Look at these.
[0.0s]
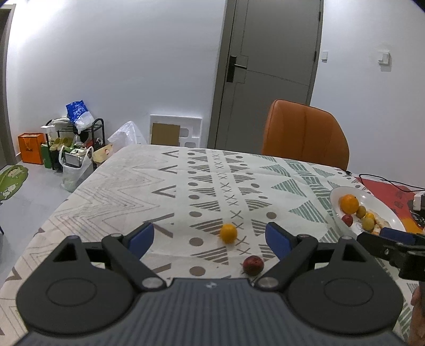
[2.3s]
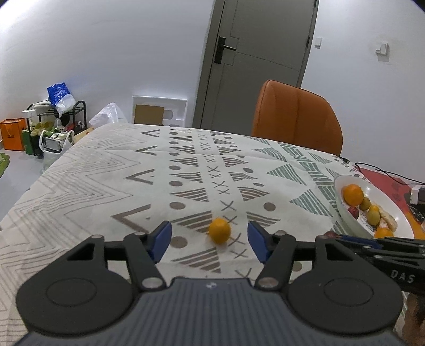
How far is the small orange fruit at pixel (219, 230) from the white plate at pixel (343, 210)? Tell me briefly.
About 193 mm, straight-line.
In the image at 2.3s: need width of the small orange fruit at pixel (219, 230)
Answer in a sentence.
I'd put it at 25 mm.
